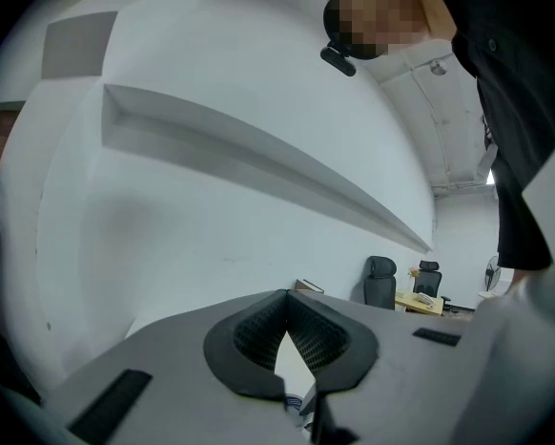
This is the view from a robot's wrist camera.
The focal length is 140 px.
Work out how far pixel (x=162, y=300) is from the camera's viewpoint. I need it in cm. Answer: 39.8 centimeters
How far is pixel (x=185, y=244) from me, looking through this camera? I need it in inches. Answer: 17.6 inches
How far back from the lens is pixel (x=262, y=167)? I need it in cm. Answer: 58.4 centimeters
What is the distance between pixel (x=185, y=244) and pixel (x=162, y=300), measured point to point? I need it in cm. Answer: 22.1 centimeters
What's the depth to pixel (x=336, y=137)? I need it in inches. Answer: 23.3 inches
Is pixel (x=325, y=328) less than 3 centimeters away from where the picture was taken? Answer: no
